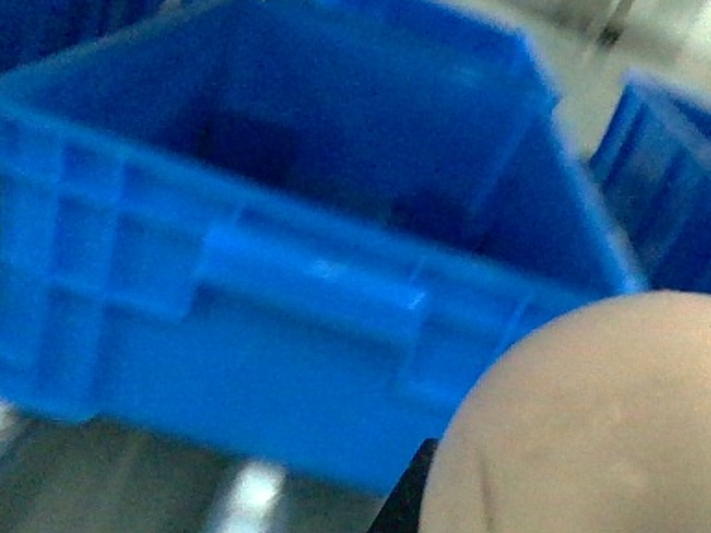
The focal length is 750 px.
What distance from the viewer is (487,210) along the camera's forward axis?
74.9 centimetres

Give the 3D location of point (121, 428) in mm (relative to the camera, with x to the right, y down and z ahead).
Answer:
(-126, 89, 426)

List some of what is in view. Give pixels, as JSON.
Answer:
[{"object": "tray", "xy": [487, 359]}]

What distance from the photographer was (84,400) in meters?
0.407

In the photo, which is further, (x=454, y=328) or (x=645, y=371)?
(x=454, y=328)

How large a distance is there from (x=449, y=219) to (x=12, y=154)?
0.484 metres

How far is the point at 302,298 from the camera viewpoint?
13.45 inches

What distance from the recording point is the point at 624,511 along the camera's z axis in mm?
70

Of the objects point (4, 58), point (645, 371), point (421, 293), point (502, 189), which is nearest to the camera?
point (645, 371)

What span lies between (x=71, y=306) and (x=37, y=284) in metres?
0.018

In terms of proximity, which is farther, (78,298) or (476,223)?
(476,223)

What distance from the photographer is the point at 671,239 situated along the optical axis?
797 millimetres

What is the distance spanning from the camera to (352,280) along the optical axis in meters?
0.337

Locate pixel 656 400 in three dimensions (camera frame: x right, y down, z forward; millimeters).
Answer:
(31, 14, 74)

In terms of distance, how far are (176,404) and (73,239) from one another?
10.3 cm

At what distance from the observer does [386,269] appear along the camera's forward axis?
34.3 centimetres

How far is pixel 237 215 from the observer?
0.341 metres
